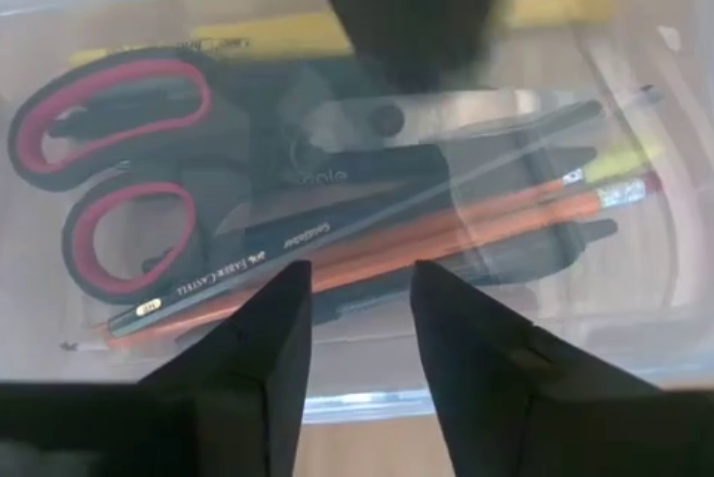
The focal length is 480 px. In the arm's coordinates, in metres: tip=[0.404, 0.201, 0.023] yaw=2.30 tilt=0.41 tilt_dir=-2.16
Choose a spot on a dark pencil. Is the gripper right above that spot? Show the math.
Dark pencil: pixel (293, 245)
Going straight down, the gripper lands at: (371, 273)
Gap right in the picture ~ -0.025 m
Gap up in the picture ~ 0.008 m
Picture right, in the arm's axes = (cos(yaw), sin(yaw)) = (cos(2.30), sin(2.30)) = (-0.666, 0.746)
Picture up, in the arm's axes = (-sin(yaw), cos(yaw)) = (-0.746, -0.666)
Move = gap right * picture right + gap up * picture up = -0.025 * (-0.666, 0.746) + 0.008 * (-0.746, -0.666) = (0.011, -0.024) m
Target = tip + move = (0.404, 0.201) + (0.011, -0.024) = (0.415, 0.177) m
Length of the move = sqrt(0.011**2 + (-0.024)**2) = 0.026 m
Lined up (within 0.02 m)? 0.026 >= 0.02, so no
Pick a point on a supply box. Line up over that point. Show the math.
Supply box: pixel (680, 299)
Going straight down, the gripper lands at: (371, 273)
Gap right in the picture ~ 0.093 m
Gap up in the picture ~ -0.007 m
Picture right, in the arm's axes = (cos(yaw), sin(yaw)) = (cos(2.30), sin(2.30)) = (-0.666, 0.746)
Picture up, in the arm's axes = (-sin(yaw), cos(yaw)) = (-0.746, -0.666)
Move = gap right * picture right + gap up * picture up = 0.093 * (-0.666, 0.746) + (-0.007) * (-0.746, -0.666) = (-0.057, 0.074) m
Target = tip + move = (0.404, 0.201) + (-0.057, 0.074) = (0.347, 0.275) m
Length of the move = sqrt((-0.057)**2 + 0.074**2) = 0.093 m
Already lined up (within 0.02 m)? 0.093 >= 0.02, so no
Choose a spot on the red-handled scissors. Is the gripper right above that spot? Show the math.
Red-handled scissors: pixel (123, 165)
Going straight down, the gripper lands at: (371, 273)
Gap right in the picture ~ -0.084 m
Gap up in the picture ~ 0.035 m
Picture right, in the arm's axes = (cos(yaw), sin(yaw)) = (cos(2.30), sin(2.30)) = (-0.666, 0.746)
Picture up, in the arm's axes = (-sin(yaw), cos(yaw)) = (-0.746, -0.666)
Move = gap right * picture right + gap up * picture up = -0.084 * (-0.666, 0.746) + 0.035 * (-0.746, -0.666) = (0.030, -0.086) m
Target = tip + move = (0.404, 0.201) + (0.030, -0.086) = (0.434, 0.115) m
Length of the move = sqrt(0.030**2 + (-0.086)**2) = 0.091 m
Lined up (within 0.02 m)? 0.091 >= 0.02, so no
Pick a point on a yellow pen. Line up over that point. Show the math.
Yellow pen: pixel (279, 33)
Going straight down, the gripper lands at: (371, 273)
Gap right in the picture ~ -0.031 m
Gap up in the picture ~ 0.080 m
Picture right, in the arm's axes = (cos(yaw), sin(yaw)) = (cos(2.30), sin(2.30)) = (-0.666, 0.746)
Picture up, in the arm's axes = (-sin(yaw), cos(yaw)) = (-0.746, -0.666)
Move = gap right * picture right + gap up * picture up = -0.031 * (-0.666, 0.746) + 0.080 * (-0.746, -0.666) = (-0.039, -0.076) m
Target = tip + move = (0.404, 0.201) + (-0.039, -0.076) = (0.365, 0.125) m
Length of the move = sqrt((-0.039)**2 + (-0.076)**2) = 0.085 m
Already lined up (within 0.02 m)? 0.085 >= 0.02, so no
